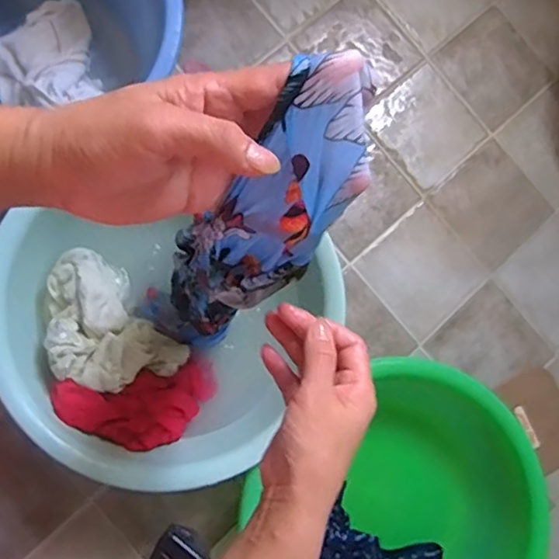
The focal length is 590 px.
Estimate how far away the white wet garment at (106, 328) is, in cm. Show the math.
Opposite edges: (45, 349), (188, 349)
Real span ~ 16.4 cm
Apparent span = 188 - 45 = 143 px
Distance = focal length * real span / apparent span = 590 * 16.4 / 143 = 67.7 cm
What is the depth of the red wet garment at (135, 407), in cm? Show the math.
Opposite edges: (54, 413), (216, 384)
Real span ~ 18.7 cm
Apparent span = sqrt((216 - 54)**2 + (413 - 384)**2) = 165 px
Distance = focal length * real span / apparent span = 590 * 18.7 / 165 = 66.9 cm
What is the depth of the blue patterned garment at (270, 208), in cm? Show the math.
Opposite edges: (362, 56), (177, 341)
Real span ~ 21.4 cm
Apparent span = sqrt((362 - 177)**2 + (341 - 56)**2) = 340 px
Distance = focal length * real span / apparent span = 590 * 21.4 / 340 = 37.1 cm
